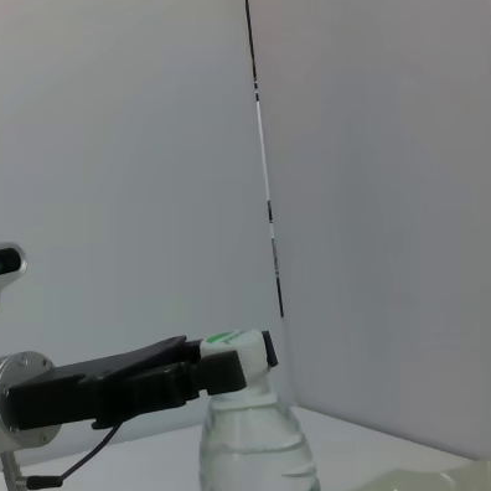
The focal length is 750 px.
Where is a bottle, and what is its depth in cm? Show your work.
Location: (259, 485)
Opposite edges: (200, 459), (306, 441)
Apparent span = sqrt((306 - 200)^2 + (459 - 441)^2) = 108 px
Actual span ≈ 6.0 cm
Depth = focal length * actual span / apparent span = 750 * 6.0 / 108 = 41.7 cm
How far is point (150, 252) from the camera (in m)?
0.930
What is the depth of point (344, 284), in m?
0.867
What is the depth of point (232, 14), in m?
0.961
